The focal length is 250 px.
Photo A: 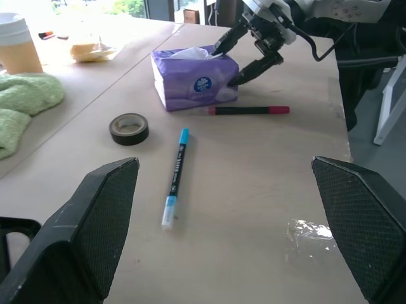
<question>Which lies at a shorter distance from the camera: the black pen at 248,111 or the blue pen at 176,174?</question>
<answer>the blue pen</answer>
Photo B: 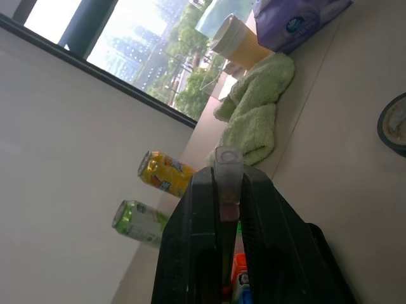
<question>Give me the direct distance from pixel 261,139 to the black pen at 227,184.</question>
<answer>Looks like 9.1 inches.</answer>
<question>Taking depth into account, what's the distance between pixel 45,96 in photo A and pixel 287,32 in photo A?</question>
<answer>Somewhere around 13.8 inches.</answer>
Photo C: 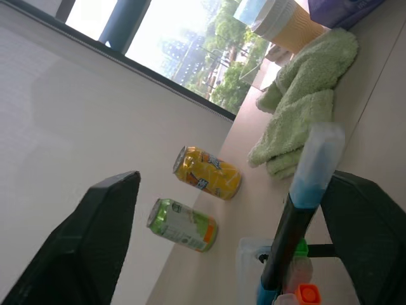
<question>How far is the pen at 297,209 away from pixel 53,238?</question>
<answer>Looks like 2.9 inches.</answer>
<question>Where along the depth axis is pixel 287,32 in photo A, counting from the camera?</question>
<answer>The camera is 13.2 inches from pixel 287,32 in photo A.</answer>
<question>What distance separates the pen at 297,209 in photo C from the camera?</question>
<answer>About 3.4 inches.</answer>
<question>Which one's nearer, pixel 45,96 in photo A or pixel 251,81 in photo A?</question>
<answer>Pixel 45,96 in photo A sits closer.</answer>
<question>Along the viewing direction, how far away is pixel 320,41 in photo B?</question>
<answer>Pixel 320,41 in photo B sits about 13.1 inches away.</answer>
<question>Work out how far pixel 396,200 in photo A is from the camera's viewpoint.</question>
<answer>2.6 inches, roughly.</answer>
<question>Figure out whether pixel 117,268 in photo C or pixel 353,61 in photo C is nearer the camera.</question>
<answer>Pixel 117,268 in photo C is nearer.</answer>
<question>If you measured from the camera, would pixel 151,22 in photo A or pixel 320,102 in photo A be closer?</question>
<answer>The closer one is pixel 320,102 in photo A.</answer>
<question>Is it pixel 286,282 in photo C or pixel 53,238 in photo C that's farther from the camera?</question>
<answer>My answer is pixel 286,282 in photo C.</answer>
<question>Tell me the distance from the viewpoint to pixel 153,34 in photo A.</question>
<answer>It's 24.1 inches away.</answer>
